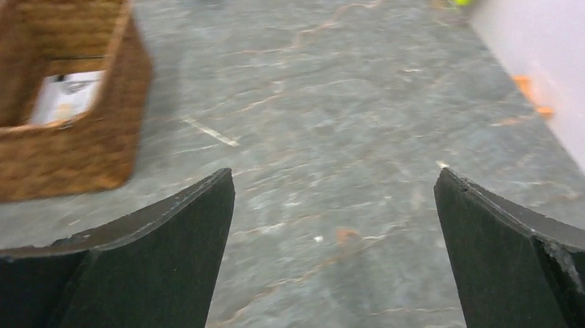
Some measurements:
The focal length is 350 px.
What is the Euclidean distance from the gripper fingertips to the brown woven divided tray at (x=67, y=33)? Use centimetres.

37.5

